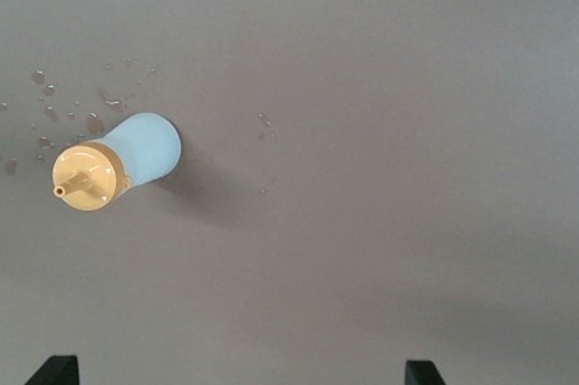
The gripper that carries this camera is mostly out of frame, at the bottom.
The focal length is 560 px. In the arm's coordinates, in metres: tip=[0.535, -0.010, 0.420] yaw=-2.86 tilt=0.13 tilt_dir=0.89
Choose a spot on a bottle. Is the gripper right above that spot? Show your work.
Bottle: at (141, 149)
Going straight down, the gripper lands at: (310, 151)
Gap right in the picture ≈ -0.142 m
Gap up in the picture ≈ 0.018 m
Picture right, in the arm's axes = (cos(yaw), sin(yaw)) = (cos(-2.86), sin(-2.86)) = (-0.961, -0.278)
Picture up, in the arm's axes = (-sin(yaw), cos(yaw)) = (0.278, -0.961)
Move = gap right × picture right + gap up × picture up = -0.142 × (-0.961, -0.278) + 0.018 × (0.278, -0.961) = (0.141, 0.022) m
Goal = tip + move = (0.535, -0.010) + (0.141, 0.022) = (0.676, 0.012) m
Length of the move = √(0.141² + 0.022²) = 0.143 m
Lined up (within 0.02 m)? 0.143 ≥ 0.02, so no
